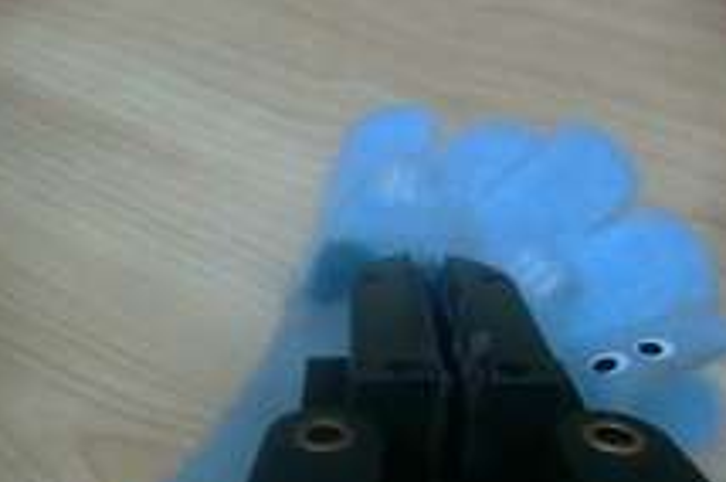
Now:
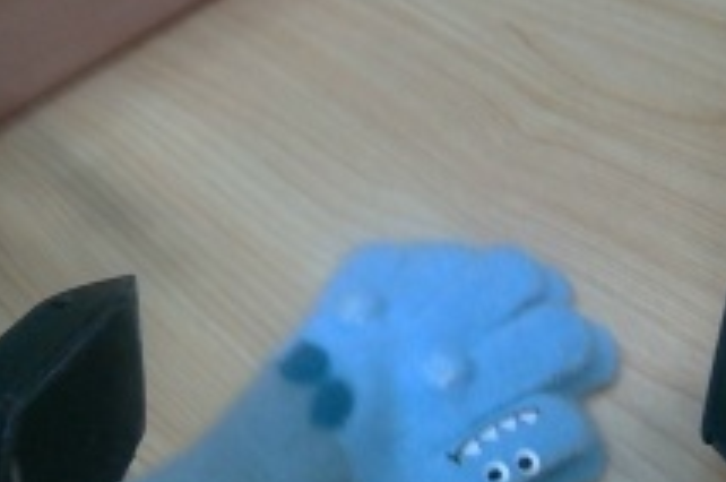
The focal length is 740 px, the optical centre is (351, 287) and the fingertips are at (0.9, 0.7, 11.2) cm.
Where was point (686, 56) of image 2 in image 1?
out of view
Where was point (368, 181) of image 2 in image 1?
[316, 76]
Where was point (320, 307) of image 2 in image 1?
[333, 206]
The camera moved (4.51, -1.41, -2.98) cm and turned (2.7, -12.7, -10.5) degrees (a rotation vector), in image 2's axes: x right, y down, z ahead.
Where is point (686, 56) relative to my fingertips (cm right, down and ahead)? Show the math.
Match in image 1: out of view, so can't triangulate
Estimated depth ≈ 27.1 cm
Right of the camera = (x - centre x) · depth / focal length = (686 - 351) · 27.1 / 740 = 12.3 cm
Down from the camera = (y - centre y) · depth / focal length = (56 - 287) · 27.1 / 740 = -8.5 cm
From the fingertips = (right, down, depth) - fingertips = (12.3, -8.5, 27.1) - (0.9, 0.7, 11.2) = (11.4, -9.2, 15.9) cm
Between the fingers? no
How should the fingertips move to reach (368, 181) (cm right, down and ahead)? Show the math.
Match in image 1: (316, 76)
Lens distortion: small
Corrected for the turn = (316, 76) rotated by (-2.7, 12.7, 10.5) degrees = (516, 122)
Shift in x = 516 - 368 = 148 px
Pixels from centre = 516 - 351 = 165 px
Depth = (focal length · move right - pixels from centre · move ahead) / shift = (740 · 4.51 - 165 · (-2.98)) / 148 = (3337.4 - (-491.7)) / 148 = 3829.1 / 148 = 25.9 cm
Right of the camera = (x - centre x) · depth / focal length = (368 - 351) · 25.9 / 740 = 0.6 cm
Down from the camera = (y - centre y) · depth / focal length = (181 - 287) · 25.9 / 740 = -3.7 cm
From the fingertips = (right, down, depth) - fingertips = (0.6, -3.7, 25.9) - (0.9, 0.7, 11.2) = (-0.3, -4.4, 14.7) cm
Between the fingers? no
